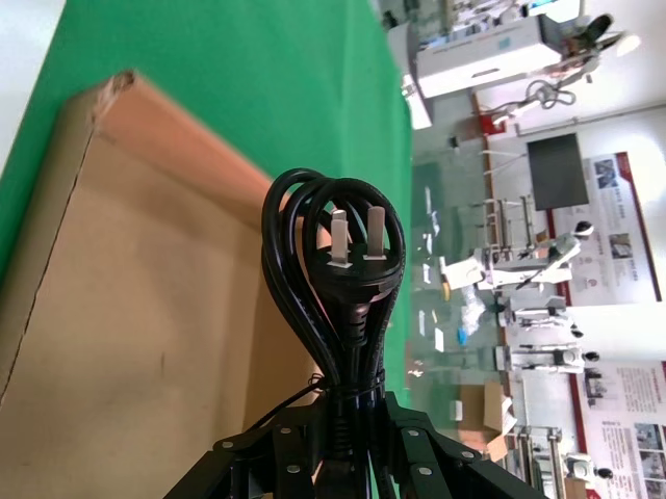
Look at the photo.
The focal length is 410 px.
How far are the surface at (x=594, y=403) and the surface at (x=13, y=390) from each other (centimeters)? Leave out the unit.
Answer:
753.5
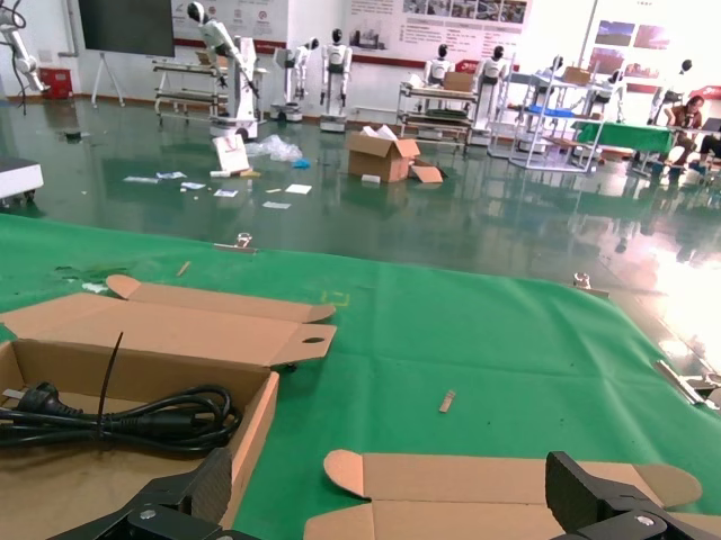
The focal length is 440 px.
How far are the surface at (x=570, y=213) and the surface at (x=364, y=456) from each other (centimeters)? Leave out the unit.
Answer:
412.4
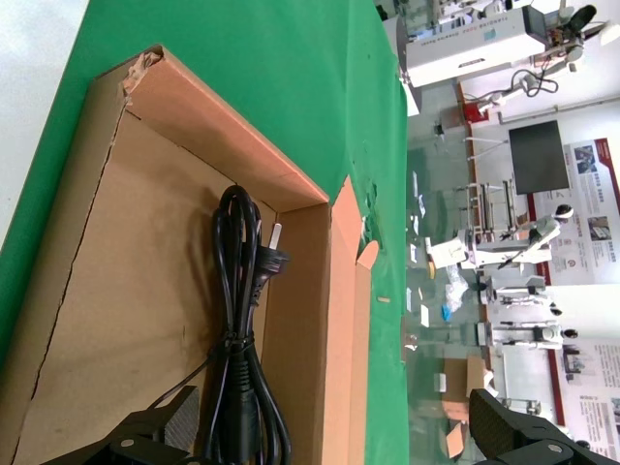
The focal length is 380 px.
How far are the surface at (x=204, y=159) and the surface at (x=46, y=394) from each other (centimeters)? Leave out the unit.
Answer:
15.5
